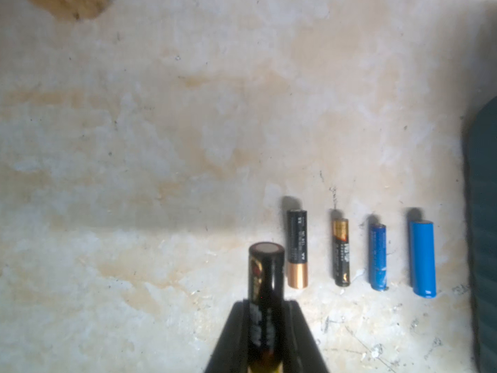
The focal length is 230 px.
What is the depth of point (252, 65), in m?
0.164
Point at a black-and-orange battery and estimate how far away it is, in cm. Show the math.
Location: (341, 251)
Endpoints: (340, 218), (342, 286)
Size in pixels = √((342 − 340)² + (286 − 218)²) = 68 px
Physical size ≈ 4.4 cm
Depth = focal length × physical size / size in pixels = 230 × 4.4 / 68 = 14.9 cm
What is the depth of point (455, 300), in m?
0.174
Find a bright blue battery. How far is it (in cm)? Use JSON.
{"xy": [423, 256], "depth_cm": 16.0}
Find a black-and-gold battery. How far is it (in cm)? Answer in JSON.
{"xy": [266, 278], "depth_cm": 8.0}
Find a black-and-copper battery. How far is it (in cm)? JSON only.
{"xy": [296, 248], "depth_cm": 15.4}
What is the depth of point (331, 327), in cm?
16.8
